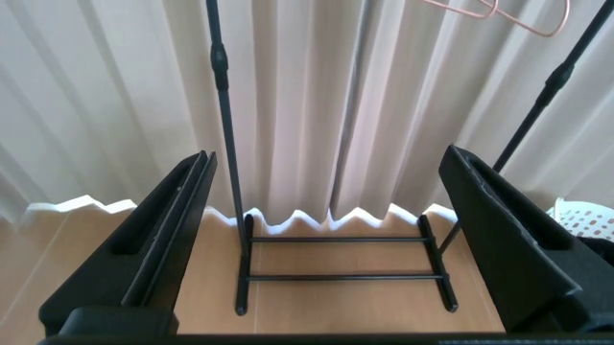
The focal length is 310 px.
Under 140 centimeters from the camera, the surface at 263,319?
yes

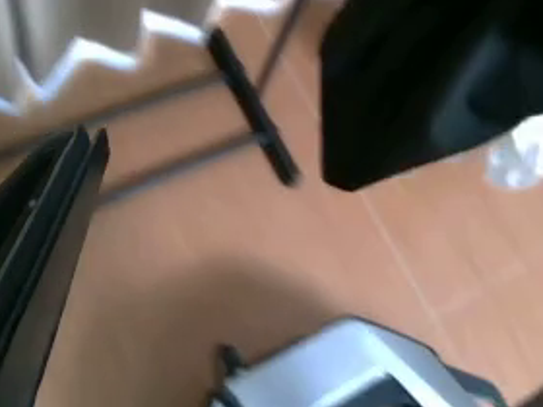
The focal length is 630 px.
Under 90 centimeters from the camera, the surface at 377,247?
no

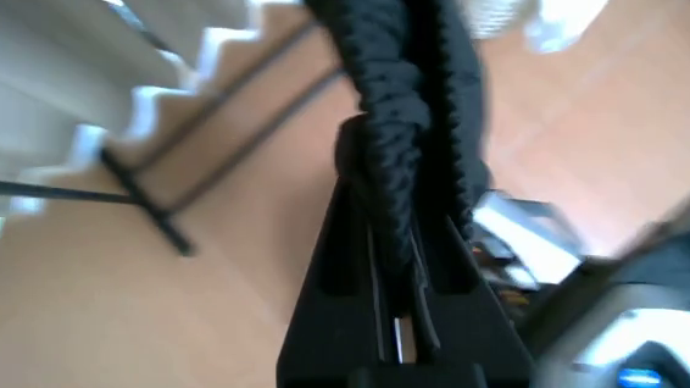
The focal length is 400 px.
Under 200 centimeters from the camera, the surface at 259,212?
yes

